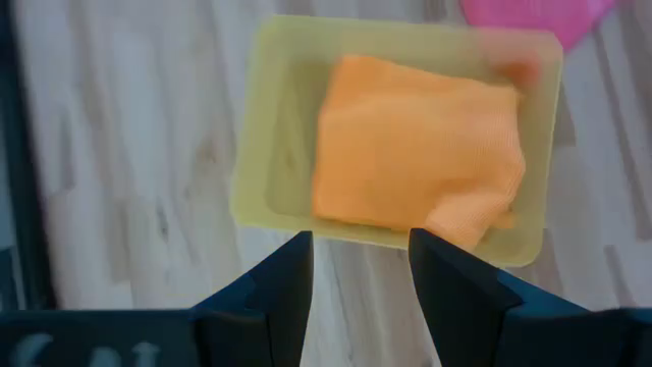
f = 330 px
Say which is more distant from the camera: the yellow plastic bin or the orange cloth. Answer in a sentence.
Out of the yellow plastic bin and the orange cloth, the one further from the camera is the yellow plastic bin.
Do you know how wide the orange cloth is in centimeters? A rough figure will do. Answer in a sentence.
To fit around the orange cloth, the fingers should spread 18 cm.
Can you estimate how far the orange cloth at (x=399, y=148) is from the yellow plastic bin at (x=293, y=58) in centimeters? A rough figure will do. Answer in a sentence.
Measured point to point, the yellow plastic bin at (x=293, y=58) and the orange cloth at (x=399, y=148) are 15 cm apart.
